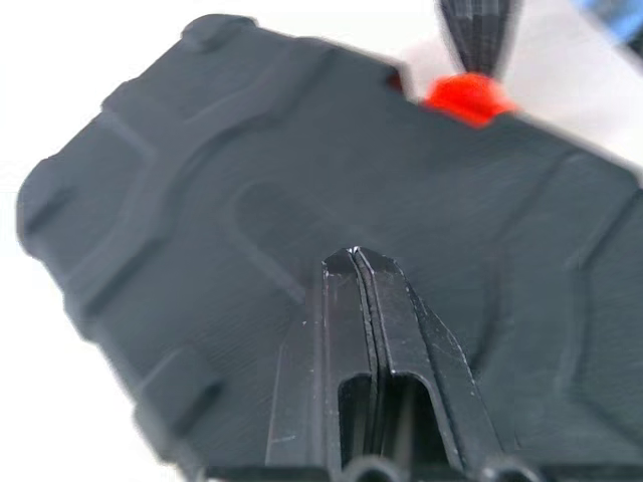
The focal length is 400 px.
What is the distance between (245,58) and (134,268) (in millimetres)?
93

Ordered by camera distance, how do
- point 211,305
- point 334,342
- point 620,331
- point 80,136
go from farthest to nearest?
point 80,136, point 211,305, point 620,331, point 334,342

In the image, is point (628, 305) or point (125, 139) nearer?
point (628, 305)

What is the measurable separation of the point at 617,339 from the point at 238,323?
0.089 metres

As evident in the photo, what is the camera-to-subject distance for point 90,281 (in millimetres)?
123

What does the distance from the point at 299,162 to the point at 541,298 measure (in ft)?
0.256

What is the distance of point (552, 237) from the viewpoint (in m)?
0.100

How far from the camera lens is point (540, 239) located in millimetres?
101

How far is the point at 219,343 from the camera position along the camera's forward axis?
102 millimetres

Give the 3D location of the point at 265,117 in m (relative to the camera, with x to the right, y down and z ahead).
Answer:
(-0.019, -0.043, 0.140)

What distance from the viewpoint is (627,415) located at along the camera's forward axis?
0.268 ft

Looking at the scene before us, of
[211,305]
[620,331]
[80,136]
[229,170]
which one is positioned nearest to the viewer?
[620,331]

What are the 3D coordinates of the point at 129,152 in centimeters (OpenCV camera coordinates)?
(-7.1, -3.3, 14.8)

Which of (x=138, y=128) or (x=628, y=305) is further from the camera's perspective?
(x=138, y=128)

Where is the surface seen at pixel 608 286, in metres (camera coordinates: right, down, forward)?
(0.068, 0.011, 0.093)

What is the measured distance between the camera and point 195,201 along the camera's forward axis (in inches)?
5.09

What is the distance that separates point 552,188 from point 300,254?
7.1cm

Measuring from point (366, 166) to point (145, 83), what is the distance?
0.108 metres

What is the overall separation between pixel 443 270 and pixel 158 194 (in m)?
0.095

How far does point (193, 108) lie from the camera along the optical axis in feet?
0.496

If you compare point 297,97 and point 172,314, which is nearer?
point 172,314

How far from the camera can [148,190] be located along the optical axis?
0.136 metres

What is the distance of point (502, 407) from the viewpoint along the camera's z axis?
0.279 ft
